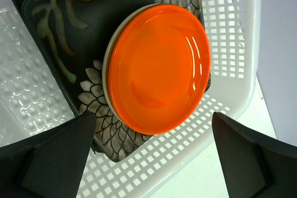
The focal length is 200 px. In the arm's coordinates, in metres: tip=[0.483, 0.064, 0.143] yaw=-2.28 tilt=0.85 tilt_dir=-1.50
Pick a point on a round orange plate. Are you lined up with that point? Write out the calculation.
Round orange plate: pixel (159, 67)
Going straight down, the gripper lands at: (117, 95)
Error right in the picture ≈ 0.060 m
Error up in the picture ≈ 0.020 m
Picture right, in the arm's axes = (cos(yaw), sin(yaw)) = (cos(-2.28), sin(-2.28)) = (-0.651, -0.759)
Picture up, in the arm's axes = (-sin(yaw), cos(yaw)) = (0.759, -0.651)
Move = error right · picture right + error up · picture up = 0.060 · (-0.651, -0.759) + 0.020 · (0.759, -0.651) = (-0.024, -0.059) m
New position = tip + move = (0.483, 0.064) + (-0.024, -0.059) = (0.459, 0.005) m
Length of the move = √((-0.024)² + (-0.059)²) = 0.064 m
Lined up (within 0.02 m)? 0.064 ≥ 0.02, so no
